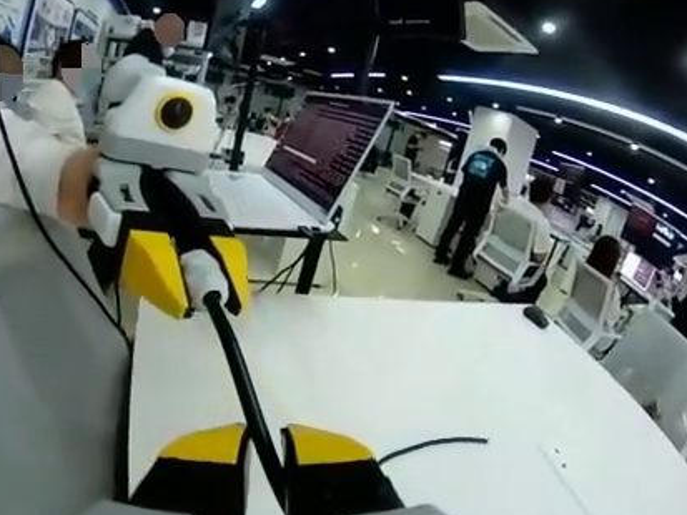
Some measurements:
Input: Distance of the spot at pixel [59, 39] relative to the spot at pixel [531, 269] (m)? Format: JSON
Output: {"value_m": 4.34}
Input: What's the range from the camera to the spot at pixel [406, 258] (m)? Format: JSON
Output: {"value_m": 3.55}
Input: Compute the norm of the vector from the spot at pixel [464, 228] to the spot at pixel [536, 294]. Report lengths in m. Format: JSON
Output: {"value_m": 1.01}
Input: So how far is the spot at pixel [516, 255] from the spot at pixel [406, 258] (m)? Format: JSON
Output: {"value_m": 1.27}
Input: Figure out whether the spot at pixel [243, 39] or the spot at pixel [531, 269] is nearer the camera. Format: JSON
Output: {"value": "spot at pixel [243, 39]"}
